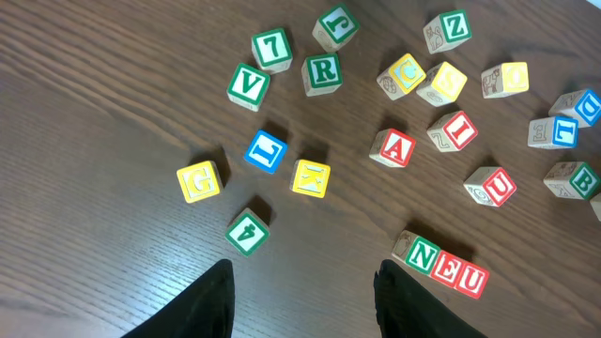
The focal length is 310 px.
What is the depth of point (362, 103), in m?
0.316
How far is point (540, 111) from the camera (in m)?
0.348
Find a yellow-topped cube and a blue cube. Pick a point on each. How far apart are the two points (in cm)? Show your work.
Yellow-topped cube: at (439, 89), depth ≈ 29.6 cm
Blue cube: at (266, 153), depth ≈ 27.1 cm
Offset across the image ≈ 17.7 cm
Depth offset = 29.6 − 27.1 = 2.5 cm
Distance = √(offset across the image² + depth offset²) = √(17.7² + 2.5²) = 17.9 cm
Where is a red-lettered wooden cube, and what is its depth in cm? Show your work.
Position in the image: (391, 151)
Edge pixels: (385, 164), (400, 132)
Span in the image = √((400 − 385)² + (164 − 132)²) = 35 px
Physical span ≈ 3.4 cm
Depth = focal length × physical span ÷ span in the image = 310 × 3.4 ÷ 35 = 30.1 cm
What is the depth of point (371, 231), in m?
0.318
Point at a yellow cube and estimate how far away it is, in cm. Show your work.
Position in the image: (199, 178)
Edge pixels: (181, 187), (218, 175)
Span in the image = √((218 − 181)² + (187 − 175)²) = 39 px
Physical span ≈ 3.3 cm
Depth = focal length × physical span ÷ span in the image = 310 × 3.3 ÷ 39 = 26.2 cm
